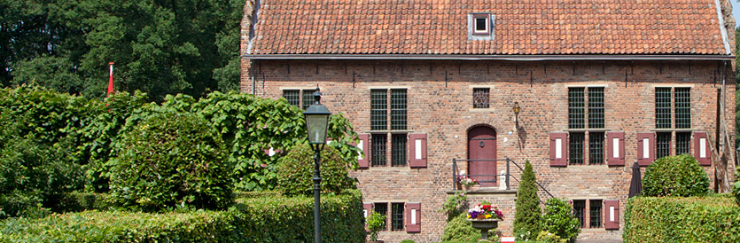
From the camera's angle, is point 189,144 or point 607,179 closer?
point 189,144

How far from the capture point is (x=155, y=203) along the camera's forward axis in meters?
10.9

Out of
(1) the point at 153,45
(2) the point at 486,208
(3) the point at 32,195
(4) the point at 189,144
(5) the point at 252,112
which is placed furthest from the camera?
(1) the point at 153,45

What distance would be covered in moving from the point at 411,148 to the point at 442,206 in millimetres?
1956

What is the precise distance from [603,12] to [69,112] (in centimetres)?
1596

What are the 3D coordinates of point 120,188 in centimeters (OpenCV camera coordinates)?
(-256, 69, 1111)

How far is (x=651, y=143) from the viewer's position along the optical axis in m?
29.9

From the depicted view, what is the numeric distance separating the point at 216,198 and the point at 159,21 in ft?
106

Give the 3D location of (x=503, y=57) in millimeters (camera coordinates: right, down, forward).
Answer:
(3984, -1906, 30125)

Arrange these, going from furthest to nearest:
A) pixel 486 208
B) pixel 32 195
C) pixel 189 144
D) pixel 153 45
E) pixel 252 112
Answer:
pixel 153 45, pixel 486 208, pixel 252 112, pixel 32 195, pixel 189 144

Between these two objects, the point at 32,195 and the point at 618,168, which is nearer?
the point at 32,195

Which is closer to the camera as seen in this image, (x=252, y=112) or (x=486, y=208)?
(x=252, y=112)

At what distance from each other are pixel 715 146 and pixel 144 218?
24282 millimetres

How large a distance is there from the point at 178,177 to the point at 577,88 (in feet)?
69.6

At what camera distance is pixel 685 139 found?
98.8 ft

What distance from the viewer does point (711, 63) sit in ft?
97.6

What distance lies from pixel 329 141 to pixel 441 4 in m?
11.5

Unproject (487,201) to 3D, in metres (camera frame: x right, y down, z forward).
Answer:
(3.42, 2.32, 29.48)

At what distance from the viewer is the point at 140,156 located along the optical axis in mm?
10959

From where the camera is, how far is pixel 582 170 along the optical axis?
30.3 m

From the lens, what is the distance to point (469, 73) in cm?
3065

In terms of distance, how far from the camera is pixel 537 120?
30.5 meters

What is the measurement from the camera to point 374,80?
3092 cm
